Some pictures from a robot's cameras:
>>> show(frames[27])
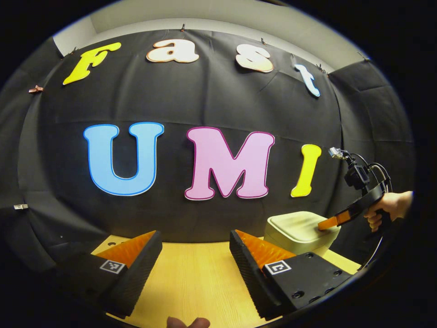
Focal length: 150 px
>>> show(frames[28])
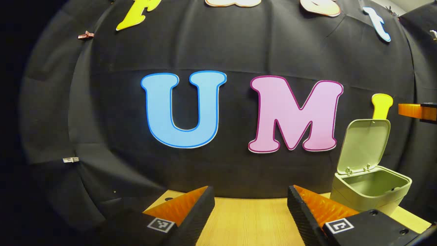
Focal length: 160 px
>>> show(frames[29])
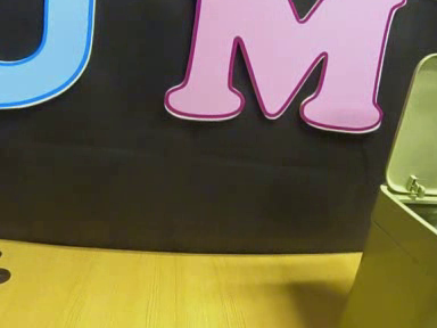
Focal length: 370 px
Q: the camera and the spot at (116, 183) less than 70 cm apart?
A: Yes
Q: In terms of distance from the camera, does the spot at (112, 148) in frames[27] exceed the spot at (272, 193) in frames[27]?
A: No
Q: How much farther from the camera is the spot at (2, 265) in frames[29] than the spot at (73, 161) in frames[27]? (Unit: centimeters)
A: 17.8 cm
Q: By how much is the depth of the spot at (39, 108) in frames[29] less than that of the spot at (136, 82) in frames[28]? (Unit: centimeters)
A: 8.3 cm
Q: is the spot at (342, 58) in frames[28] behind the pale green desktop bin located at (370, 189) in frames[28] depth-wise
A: Yes
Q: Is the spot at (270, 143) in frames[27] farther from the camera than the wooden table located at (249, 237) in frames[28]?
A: Yes
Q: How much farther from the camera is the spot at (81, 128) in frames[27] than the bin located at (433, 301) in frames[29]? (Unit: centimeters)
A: 9.7 cm
